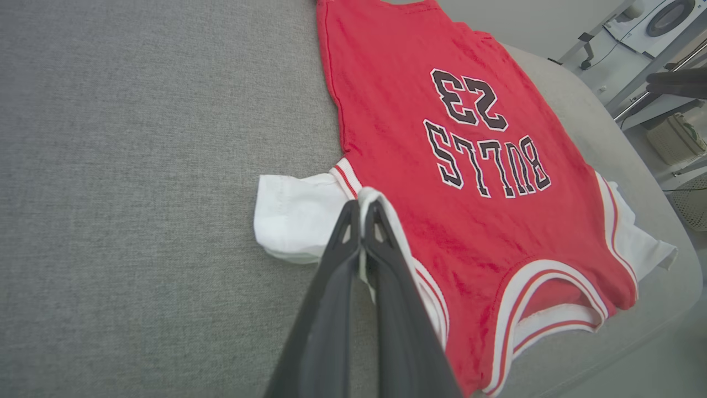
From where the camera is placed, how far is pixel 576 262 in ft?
0.804

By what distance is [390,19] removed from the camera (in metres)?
0.323

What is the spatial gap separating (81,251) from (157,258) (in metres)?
0.035

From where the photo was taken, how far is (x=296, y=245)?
0.155 metres

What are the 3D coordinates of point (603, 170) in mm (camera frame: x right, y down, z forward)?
(355, -27, 366)

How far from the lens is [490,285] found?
0.202 m

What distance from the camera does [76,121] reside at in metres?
0.150

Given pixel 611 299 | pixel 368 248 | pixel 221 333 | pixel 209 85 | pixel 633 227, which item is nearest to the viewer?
pixel 368 248

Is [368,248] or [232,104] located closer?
[368,248]

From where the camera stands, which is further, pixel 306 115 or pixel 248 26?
pixel 248 26

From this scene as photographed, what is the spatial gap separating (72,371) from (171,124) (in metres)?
0.137

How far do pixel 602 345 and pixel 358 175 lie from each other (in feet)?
0.927

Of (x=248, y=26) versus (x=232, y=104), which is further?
(x=248, y=26)

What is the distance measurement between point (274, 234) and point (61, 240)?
10.3 centimetres

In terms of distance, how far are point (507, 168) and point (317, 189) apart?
20.4 centimetres

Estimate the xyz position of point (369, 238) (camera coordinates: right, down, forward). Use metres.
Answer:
(0.005, 0.015, 0.082)

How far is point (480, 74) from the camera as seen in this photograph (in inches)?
13.49

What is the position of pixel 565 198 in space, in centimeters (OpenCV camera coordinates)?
(23.1, 0.9, 28.5)

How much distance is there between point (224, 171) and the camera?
169 millimetres

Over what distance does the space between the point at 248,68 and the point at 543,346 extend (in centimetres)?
32.7

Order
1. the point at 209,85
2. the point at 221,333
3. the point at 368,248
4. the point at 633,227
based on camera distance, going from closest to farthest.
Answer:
the point at 368,248
the point at 221,333
the point at 209,85
the point at 633,227

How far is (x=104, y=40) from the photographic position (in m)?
0.178

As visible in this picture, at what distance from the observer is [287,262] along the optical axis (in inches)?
6.40
